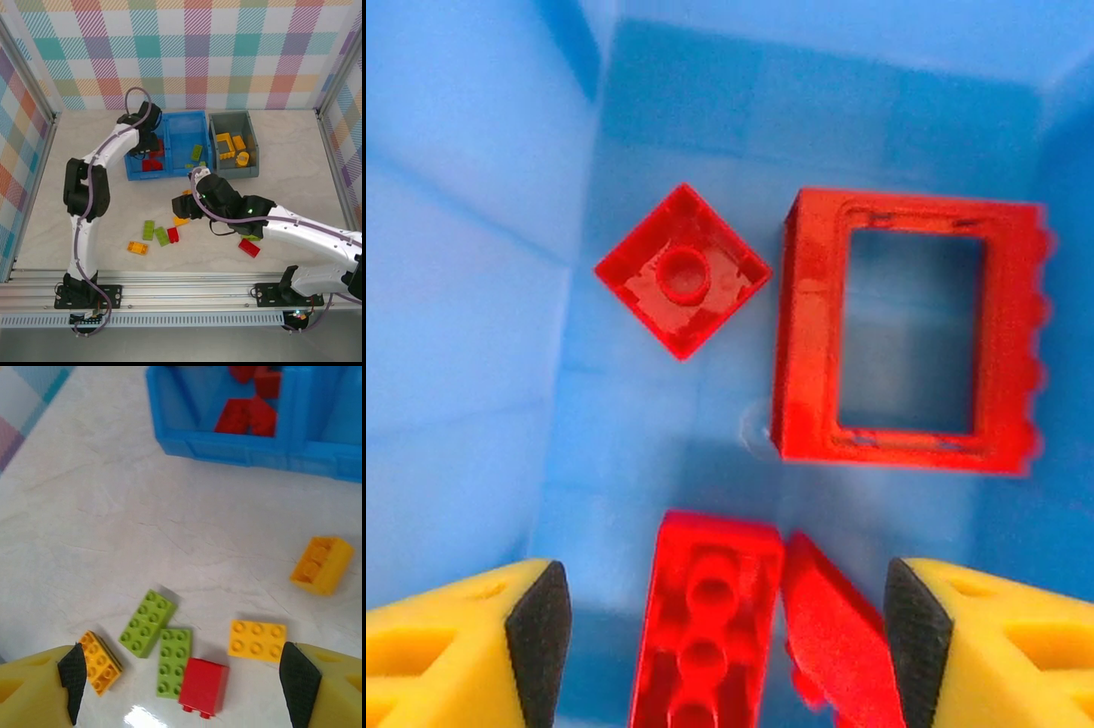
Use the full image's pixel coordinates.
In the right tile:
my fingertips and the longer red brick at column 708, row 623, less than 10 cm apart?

Yes

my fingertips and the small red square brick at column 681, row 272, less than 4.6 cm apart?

No

